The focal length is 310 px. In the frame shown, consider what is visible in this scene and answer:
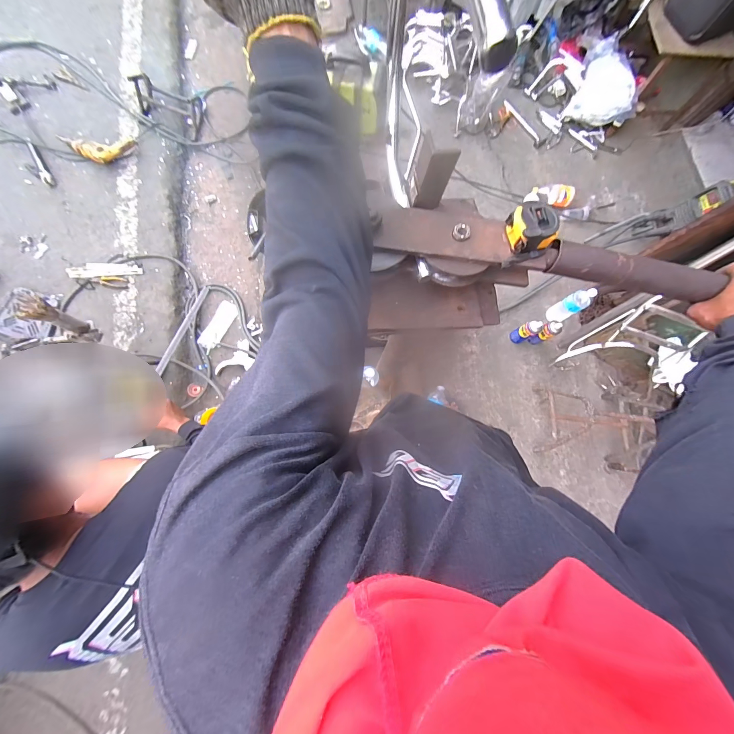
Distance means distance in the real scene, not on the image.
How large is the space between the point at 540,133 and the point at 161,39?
209.2cm

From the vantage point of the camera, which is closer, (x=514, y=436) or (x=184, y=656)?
(x=184, y=656)

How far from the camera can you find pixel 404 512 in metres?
0.19

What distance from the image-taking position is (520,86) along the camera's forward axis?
69.22 inches

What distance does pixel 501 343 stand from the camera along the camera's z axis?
1400mm

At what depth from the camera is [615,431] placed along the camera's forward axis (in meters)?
1.30

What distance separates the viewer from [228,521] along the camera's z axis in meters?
0.16

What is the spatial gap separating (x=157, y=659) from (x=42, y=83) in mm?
2579

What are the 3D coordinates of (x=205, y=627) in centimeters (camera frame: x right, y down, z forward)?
(-7.0, 11.3, 13.5)

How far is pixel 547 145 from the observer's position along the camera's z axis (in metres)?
1.69

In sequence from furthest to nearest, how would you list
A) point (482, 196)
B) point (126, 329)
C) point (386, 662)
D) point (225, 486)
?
point (482, 196), point (126, 329), point (225, 486), point (386, 662)

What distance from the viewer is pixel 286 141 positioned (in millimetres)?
256

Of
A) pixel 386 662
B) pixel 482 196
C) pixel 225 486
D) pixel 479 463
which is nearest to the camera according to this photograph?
pixel 386 662

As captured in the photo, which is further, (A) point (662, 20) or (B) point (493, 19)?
(B) point (493, 19)

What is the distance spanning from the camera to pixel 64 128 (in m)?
1.53

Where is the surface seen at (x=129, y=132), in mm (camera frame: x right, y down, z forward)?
(-1176, -1164, 1549)

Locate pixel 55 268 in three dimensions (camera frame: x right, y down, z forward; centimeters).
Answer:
(-134.2, -42.5, 134.6)

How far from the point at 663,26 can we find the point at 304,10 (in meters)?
2.13

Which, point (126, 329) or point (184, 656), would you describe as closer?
point (184, 656)

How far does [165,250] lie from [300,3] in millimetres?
1514

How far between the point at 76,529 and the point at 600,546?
74.2 centimetres

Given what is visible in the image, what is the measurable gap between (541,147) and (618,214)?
1.781ft

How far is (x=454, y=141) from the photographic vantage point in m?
1.60
